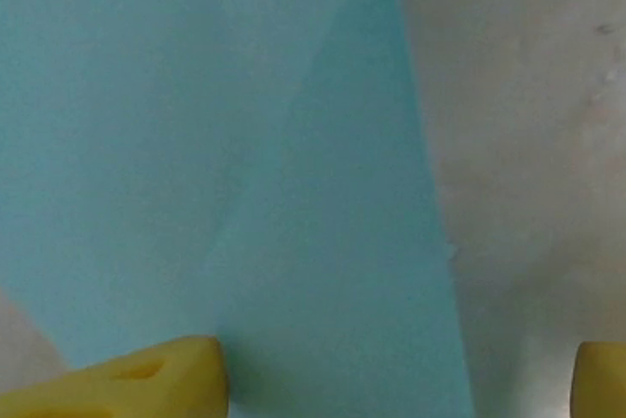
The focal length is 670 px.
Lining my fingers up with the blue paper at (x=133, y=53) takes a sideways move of 1.8 inches left.
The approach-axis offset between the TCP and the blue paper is 1.6 inches.
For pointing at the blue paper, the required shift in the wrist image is up.
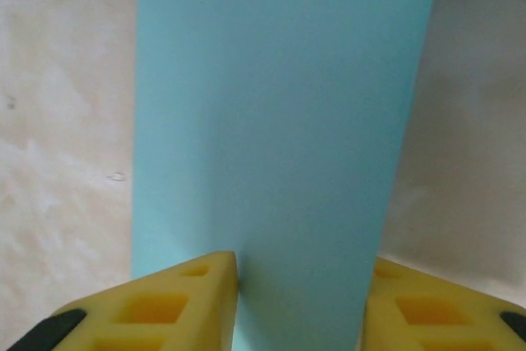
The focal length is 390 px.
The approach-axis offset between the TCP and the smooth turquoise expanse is 1.1 inches.
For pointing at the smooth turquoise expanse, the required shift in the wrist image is up.
